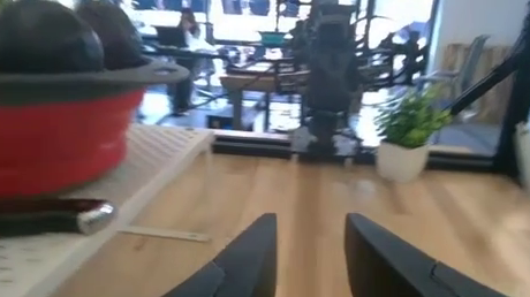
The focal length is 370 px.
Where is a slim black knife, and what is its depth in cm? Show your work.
Pixel: (7, 218)
Edges: (12, 201), (14, 235)
Span in pixels = √((14 - 12)² + (235 - 201)²) = 34 px
Actual span ≈ 1.9 cm
Depth = focal length · actual span / span in pixels = 370 · 1.9 / 34 = 20.7 cm
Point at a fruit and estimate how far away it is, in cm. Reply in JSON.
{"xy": [40, 40], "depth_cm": 19.1}
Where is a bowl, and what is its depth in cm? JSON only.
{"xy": [20, 134], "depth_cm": 19.4}
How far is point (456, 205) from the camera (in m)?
0.590
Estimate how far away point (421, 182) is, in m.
0.674
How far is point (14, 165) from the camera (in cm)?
20.6
